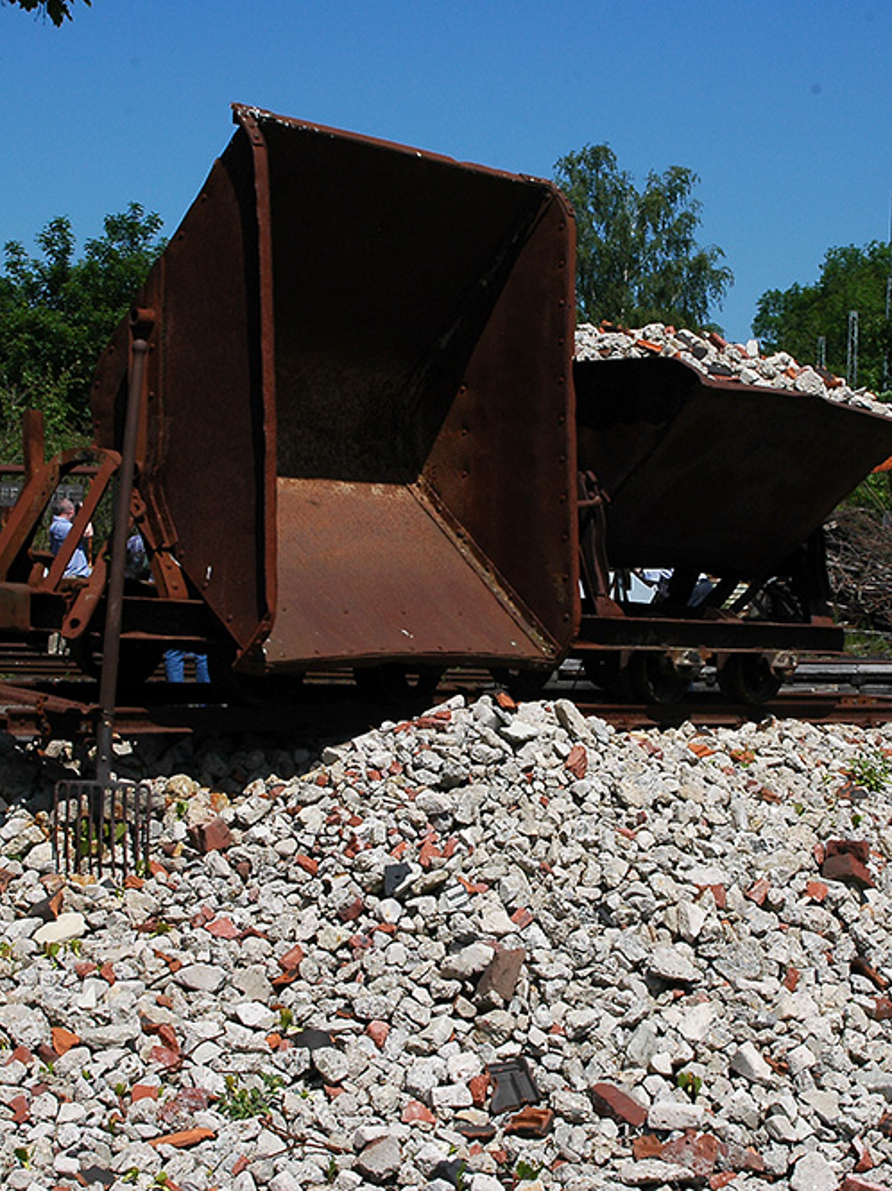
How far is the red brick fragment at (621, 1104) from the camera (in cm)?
394.5
